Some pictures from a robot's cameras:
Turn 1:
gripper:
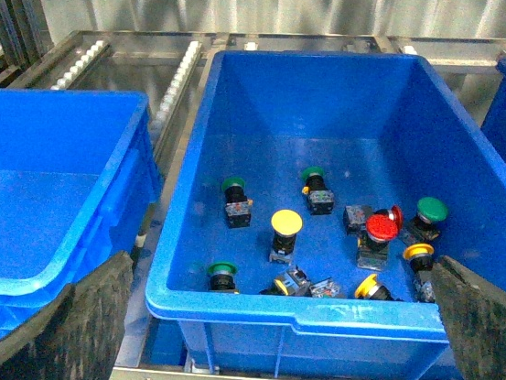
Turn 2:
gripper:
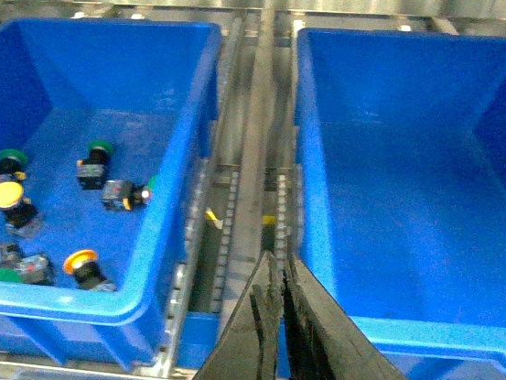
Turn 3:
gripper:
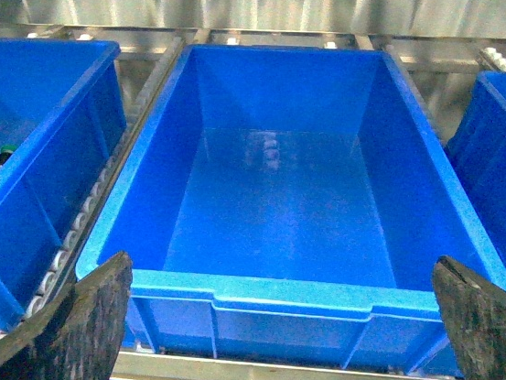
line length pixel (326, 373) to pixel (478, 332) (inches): 13.4
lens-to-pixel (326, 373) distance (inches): 15.1
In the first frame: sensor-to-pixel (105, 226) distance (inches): 14.9
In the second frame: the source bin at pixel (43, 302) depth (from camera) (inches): 10.0
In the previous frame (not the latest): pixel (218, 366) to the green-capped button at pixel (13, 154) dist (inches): 24.7
